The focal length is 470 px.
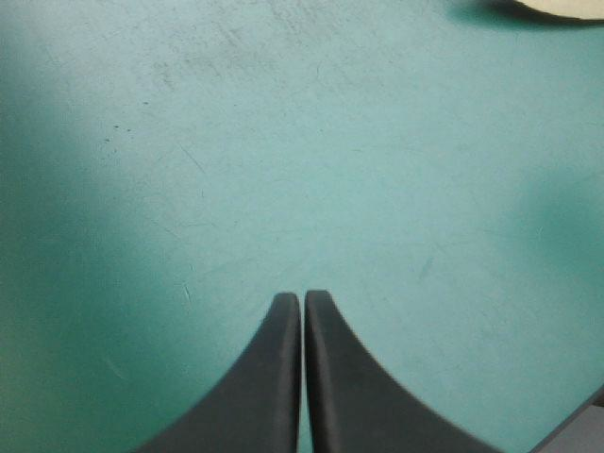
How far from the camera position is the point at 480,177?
0.329 m

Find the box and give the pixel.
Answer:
[557,7]

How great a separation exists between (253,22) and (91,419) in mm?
333

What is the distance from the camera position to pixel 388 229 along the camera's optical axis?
0.309 metres

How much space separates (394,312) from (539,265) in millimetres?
98

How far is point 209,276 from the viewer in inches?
11.55

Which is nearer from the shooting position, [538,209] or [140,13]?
[538,209]

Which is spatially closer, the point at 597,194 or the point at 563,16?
the point at 597,194

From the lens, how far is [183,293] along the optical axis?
0.287m

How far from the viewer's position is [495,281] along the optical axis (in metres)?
0.289

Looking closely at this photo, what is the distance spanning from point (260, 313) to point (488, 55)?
0.287m

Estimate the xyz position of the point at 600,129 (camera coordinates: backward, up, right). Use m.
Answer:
(-0.350, 0.055, 0.224)

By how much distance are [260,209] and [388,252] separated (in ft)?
0.293

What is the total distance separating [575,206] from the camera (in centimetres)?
31.6

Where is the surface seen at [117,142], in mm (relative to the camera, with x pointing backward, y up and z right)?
(-350, 46, -135)

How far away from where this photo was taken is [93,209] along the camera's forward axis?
31.9cm

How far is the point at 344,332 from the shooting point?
0.094 meters

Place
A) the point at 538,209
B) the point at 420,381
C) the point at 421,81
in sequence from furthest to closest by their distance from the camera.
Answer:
the point at 421,81 > the point at 538,209 > the point at 420,381
